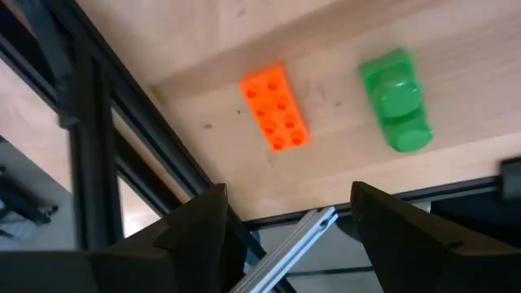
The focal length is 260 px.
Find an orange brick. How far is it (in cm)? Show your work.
Pixel: (275, 107)
Edges: (254, 116), (295, 101)
Size in the image = √((295 − 254)² + (116 − 101)²) = 44 px
Actual size ≈ 3.5 cm
Depth = focal length × actual size ÷ size in the image = 260 × 3.5 ÷ 44 = 20.7 cm
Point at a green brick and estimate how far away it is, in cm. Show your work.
Pixel: (397, 101)
Edges: (382, 55), (412, 151)
Size in the image = √((412 − 382)² + (151 − 55)²) = 101 px
Actual size ≈ 6.9 cm
Depth = focal length × actual size ÷ size in the image = 260 × 6.9 ÷ 101 = 17.8 cm
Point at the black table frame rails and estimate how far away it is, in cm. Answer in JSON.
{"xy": [97, 146], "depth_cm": 17.6}
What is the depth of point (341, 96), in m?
0.205
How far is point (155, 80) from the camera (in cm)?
21.6
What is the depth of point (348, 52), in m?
0.183
